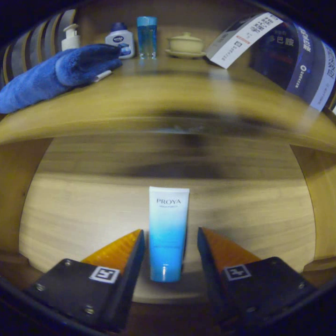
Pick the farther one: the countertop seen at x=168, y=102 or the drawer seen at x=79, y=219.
The drawer lies farther out.
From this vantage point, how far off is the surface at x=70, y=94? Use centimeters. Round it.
That's 13cm.
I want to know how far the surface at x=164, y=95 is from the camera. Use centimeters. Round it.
Maybe 11cm.
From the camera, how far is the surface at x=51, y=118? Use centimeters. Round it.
It's about 10cm away.
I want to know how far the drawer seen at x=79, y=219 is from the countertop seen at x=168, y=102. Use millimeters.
It's about 191mm.
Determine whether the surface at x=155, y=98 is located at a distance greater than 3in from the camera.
yes
